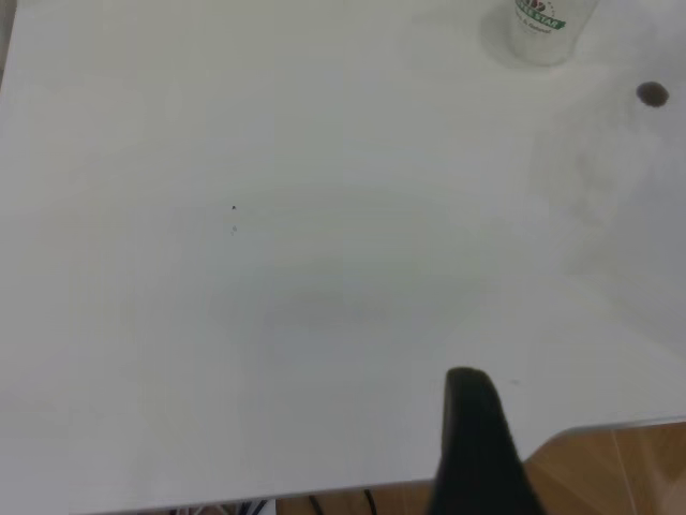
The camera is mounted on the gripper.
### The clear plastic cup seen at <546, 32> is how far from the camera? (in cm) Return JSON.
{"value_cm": 55.5}

